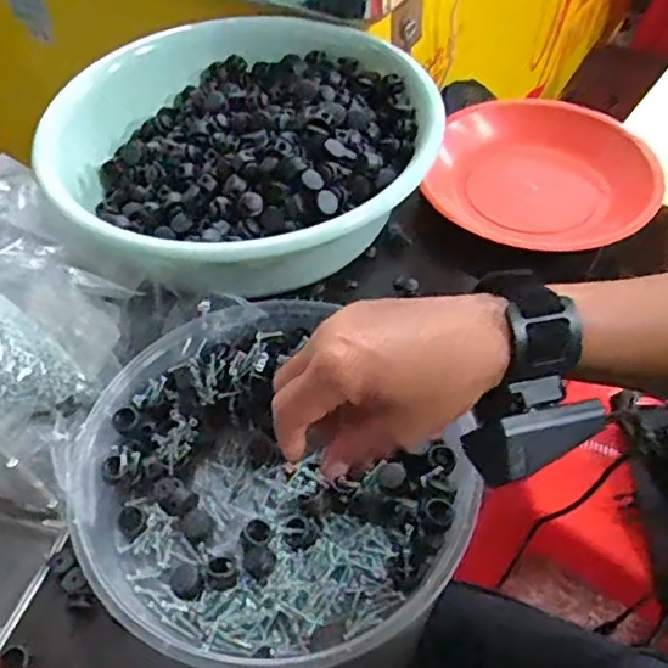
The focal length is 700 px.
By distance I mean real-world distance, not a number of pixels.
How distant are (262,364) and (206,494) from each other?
0.10 meters

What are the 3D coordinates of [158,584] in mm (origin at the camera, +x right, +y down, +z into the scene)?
(-99, 141, 393)

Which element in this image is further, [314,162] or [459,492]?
[314,162]

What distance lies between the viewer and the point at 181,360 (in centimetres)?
47.6

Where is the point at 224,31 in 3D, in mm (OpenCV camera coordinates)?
(-97, -267, 612)

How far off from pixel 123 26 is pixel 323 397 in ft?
2.27

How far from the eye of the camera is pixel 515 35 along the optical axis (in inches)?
44.49

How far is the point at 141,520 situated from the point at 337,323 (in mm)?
180

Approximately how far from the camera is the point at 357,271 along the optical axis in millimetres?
561

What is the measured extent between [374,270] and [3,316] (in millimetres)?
272

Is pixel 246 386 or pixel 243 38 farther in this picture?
pixel 243 38

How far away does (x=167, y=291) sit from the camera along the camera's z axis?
0.50 meters

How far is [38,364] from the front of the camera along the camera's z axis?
0.43 meters

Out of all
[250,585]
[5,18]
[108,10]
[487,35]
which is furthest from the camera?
[487,35]

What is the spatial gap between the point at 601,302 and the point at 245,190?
9.88 inches

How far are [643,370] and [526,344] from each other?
72 millimetres

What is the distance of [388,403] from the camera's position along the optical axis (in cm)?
32.9

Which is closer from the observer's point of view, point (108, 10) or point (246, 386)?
point (246, 386)

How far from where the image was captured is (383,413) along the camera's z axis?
1.091 feet

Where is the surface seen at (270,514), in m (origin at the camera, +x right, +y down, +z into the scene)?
(-0.038, 0.107, 0.416)

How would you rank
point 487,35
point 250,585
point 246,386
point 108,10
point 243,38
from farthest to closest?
point 487,35 > point 108,10 > point 243,38 > point 246,386 > point 250,585

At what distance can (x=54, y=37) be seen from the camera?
0.88 m

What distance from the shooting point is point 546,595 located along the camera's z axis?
1160 millimetres
